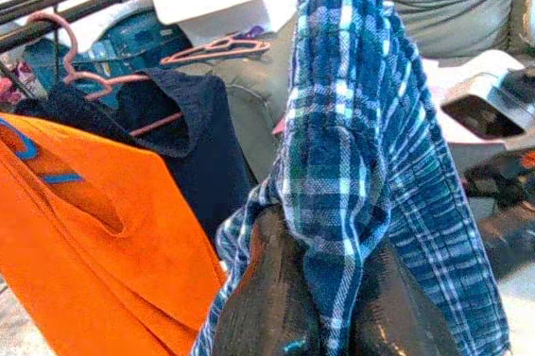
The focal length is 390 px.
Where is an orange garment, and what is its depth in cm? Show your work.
Position in the image: (106, 257)
Edges: (17, 295), (175, 185)
Span in pixels = √((175 - 17)² + (295 - 185)²) = 193 px
Real span ≈ 27.2 cm
Distance = focal length · real span / span in pixels = 390 · 27.2 / 193 = 55.0 cm
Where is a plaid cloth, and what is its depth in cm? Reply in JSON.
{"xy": [362, 172], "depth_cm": 6.6}
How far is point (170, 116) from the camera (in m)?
0.56
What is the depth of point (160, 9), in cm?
112.1
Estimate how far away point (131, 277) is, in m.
0.57
